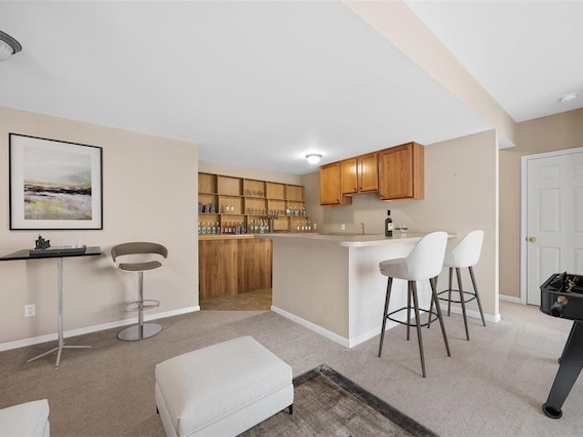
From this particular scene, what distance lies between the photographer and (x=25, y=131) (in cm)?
274

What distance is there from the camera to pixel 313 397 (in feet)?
5.97

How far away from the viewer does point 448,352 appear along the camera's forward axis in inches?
91.1

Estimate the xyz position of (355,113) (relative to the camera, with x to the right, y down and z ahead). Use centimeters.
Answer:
(69, -111, 273)

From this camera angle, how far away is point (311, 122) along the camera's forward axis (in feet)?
9.87

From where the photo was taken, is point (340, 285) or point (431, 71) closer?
point (431, 71)

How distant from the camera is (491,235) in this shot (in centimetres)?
313

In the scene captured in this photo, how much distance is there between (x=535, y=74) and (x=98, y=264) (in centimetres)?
505

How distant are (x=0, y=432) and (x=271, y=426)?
1.21 meters

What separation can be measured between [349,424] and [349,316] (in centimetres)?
108

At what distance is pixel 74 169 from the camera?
2953 mm

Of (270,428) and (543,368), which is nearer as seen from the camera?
(270,428)

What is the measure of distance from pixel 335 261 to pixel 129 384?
6.66 ft

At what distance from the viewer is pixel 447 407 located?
1.69 m

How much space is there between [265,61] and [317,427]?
2431mm

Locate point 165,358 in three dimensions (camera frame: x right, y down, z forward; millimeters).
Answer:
(-1144, 1283, 2412)

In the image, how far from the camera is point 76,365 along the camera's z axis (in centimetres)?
232

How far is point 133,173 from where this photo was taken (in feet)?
10.8

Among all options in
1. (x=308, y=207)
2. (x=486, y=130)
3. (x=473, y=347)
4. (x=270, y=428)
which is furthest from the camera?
(x=308, y=207)

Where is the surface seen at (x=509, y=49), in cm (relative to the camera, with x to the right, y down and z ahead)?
(184, -142, 214)

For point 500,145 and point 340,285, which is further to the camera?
point 500,145

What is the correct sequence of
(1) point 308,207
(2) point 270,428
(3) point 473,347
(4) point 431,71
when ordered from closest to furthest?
(2) point 270,428
(4) point 431,71
(3) point 473,347
(1) point 308,207

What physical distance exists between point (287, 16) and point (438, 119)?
6.98 ft
